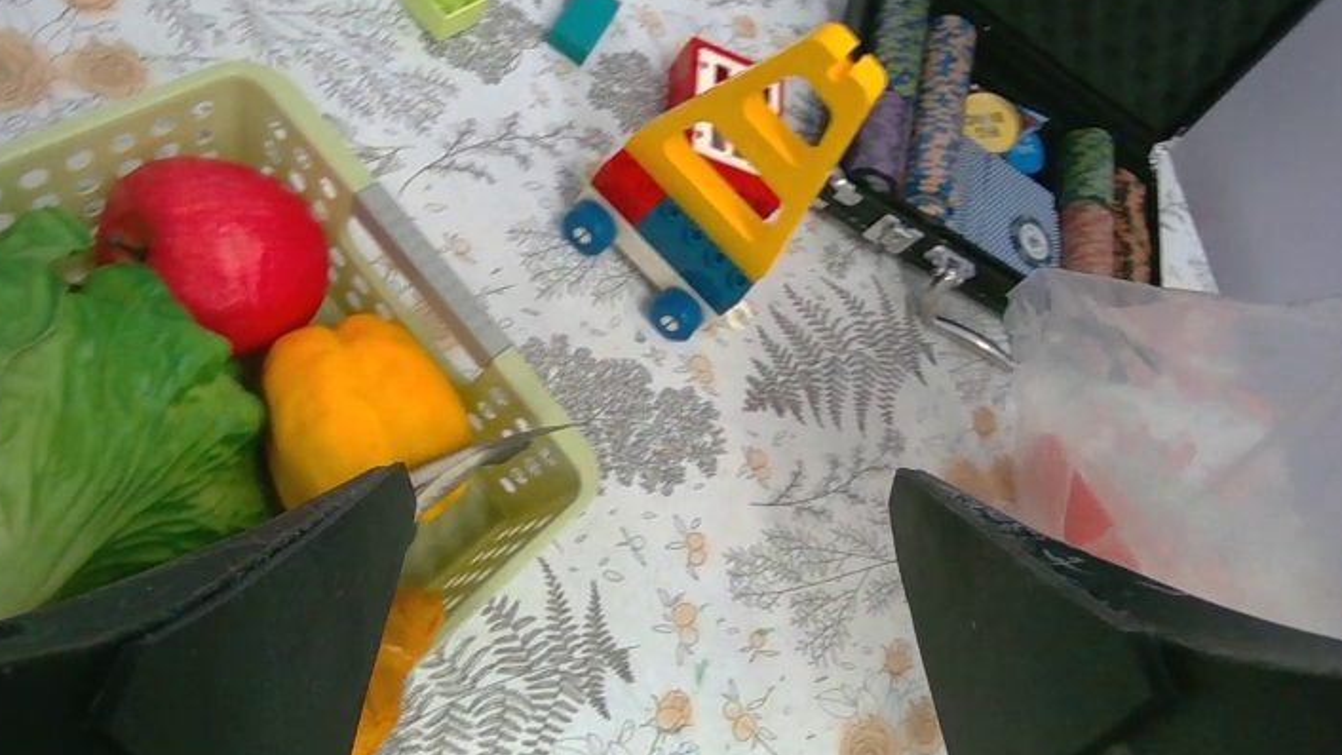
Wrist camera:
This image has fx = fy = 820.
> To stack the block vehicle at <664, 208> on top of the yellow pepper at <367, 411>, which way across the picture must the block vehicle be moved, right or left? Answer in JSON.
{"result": "left"}
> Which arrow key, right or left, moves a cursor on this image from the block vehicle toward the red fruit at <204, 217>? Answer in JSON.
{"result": "left"}
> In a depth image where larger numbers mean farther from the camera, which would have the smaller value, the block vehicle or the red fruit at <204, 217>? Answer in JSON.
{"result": "the red fruit"}
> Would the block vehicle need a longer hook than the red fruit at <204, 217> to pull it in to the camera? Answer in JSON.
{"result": "yes"}
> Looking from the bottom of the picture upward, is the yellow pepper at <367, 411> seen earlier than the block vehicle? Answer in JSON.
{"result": "yes"}
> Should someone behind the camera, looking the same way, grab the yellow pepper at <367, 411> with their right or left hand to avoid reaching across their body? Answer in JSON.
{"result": "left"}
